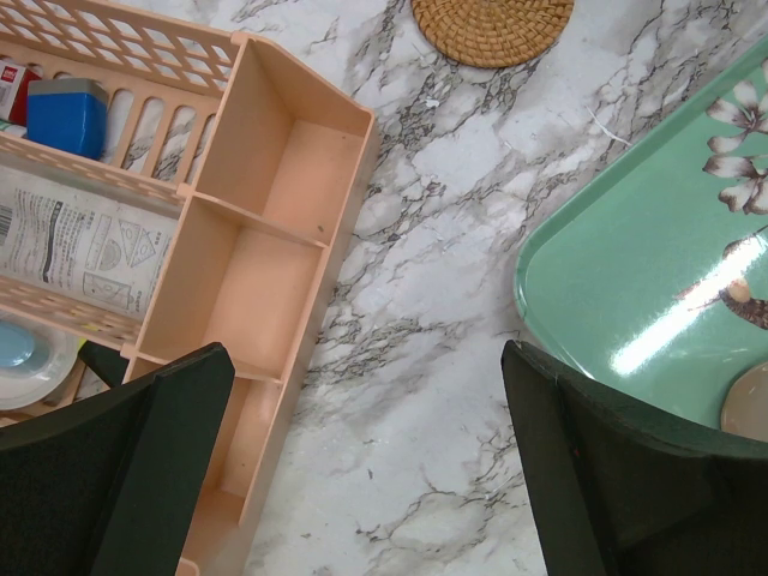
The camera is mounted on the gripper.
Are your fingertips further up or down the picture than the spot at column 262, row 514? up
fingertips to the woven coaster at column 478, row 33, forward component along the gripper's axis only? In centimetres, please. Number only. 24.6
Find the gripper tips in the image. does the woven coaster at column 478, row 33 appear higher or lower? higher
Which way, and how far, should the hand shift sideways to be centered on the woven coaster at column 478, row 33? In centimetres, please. right: 6.8
